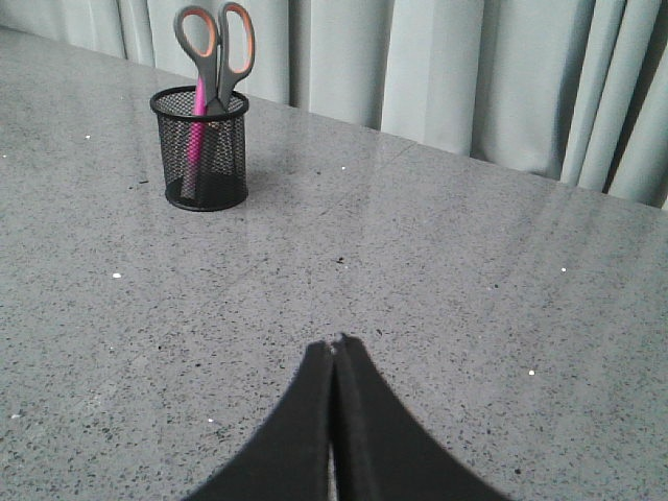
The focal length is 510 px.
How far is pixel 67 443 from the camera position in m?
0.280

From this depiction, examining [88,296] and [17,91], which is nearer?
[88,296]

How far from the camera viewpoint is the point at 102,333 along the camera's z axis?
350mm

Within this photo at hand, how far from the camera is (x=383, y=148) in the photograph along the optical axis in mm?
650

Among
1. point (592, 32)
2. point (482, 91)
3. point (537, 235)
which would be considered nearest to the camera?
point (537, 235)

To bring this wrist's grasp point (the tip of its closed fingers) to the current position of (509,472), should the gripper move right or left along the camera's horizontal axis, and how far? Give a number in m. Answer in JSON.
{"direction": "right", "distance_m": 0.094}

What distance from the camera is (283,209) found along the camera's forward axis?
0.507 metres

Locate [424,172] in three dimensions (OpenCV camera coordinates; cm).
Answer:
(10.1, -7.9, 60.0)

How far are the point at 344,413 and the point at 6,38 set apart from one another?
44.94 inches

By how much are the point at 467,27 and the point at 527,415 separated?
1.471 ft

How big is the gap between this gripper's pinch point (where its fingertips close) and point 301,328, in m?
0.253

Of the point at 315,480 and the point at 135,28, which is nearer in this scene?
the point at 315,480

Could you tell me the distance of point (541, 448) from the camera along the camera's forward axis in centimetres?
29.9

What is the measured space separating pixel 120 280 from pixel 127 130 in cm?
30.8

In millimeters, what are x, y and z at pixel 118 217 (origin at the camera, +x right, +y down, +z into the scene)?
(-202, -20, 472)

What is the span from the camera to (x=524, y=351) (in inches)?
14.34

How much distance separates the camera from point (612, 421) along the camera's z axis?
0.318 m

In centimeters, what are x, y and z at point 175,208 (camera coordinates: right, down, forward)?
(-15.6, -3.0, 49.3)

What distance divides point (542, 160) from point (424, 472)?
631 millimetres

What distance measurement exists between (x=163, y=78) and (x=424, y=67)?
0.429 metres

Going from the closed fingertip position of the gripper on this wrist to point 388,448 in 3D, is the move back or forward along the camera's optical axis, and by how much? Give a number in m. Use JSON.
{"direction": "back", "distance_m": 0.046}

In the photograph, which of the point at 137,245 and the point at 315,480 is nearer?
the point at 315,480

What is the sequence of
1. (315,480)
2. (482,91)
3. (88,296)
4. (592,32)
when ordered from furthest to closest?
(482,91) → (592,32) → (88,296) → (315,480)

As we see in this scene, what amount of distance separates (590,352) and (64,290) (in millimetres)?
386

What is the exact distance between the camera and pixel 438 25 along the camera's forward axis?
0.596 metres

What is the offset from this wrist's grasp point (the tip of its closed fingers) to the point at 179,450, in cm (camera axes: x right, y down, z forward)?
(-8.8, 8.3, 16.4)

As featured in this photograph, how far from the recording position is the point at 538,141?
0.629m
